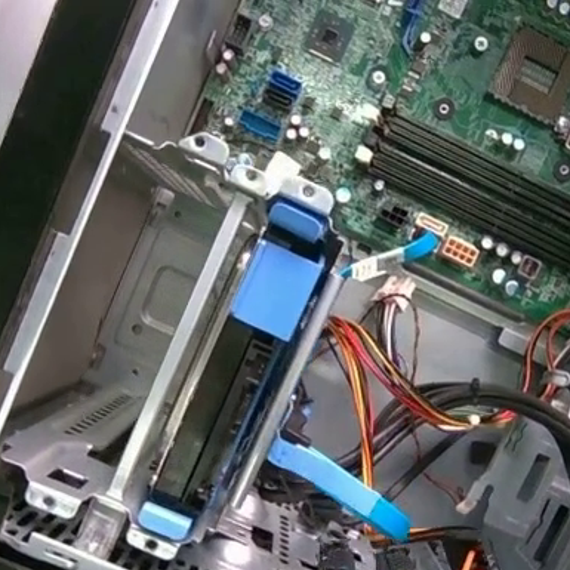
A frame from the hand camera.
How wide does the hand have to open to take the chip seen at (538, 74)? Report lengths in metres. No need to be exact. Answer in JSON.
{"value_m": 0.04}

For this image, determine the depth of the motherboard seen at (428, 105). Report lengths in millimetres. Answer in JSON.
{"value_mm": 320}

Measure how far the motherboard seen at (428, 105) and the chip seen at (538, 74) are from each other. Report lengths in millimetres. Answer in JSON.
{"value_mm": 63}

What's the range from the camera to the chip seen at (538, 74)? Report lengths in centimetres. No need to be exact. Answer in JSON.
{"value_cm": 32}

